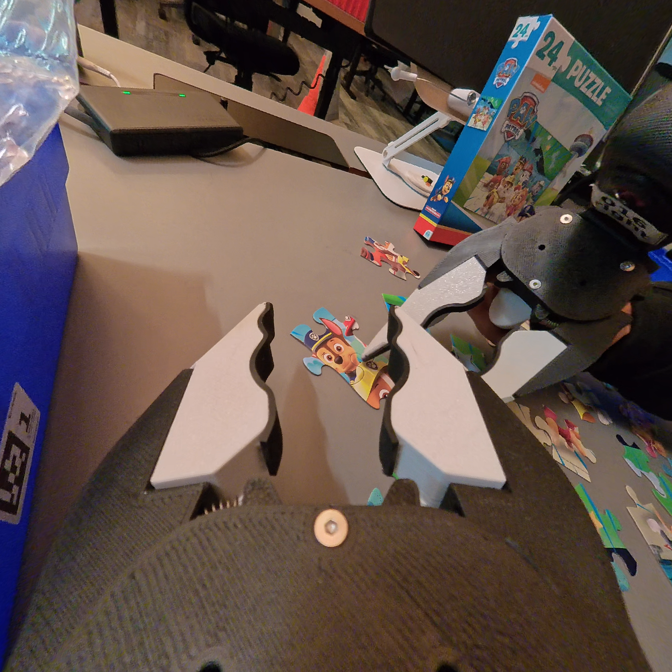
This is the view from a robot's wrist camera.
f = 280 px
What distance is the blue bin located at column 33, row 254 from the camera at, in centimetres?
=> 10.3 centimetres
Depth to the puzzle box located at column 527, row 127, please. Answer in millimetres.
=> 312 millimetres
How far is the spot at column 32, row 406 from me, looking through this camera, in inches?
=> 4.3 inches
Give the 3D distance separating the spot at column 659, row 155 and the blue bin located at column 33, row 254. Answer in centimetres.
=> 21.5 centimetres
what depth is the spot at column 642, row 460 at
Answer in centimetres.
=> 29.5 centimetres
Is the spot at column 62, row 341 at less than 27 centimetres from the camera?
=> yes
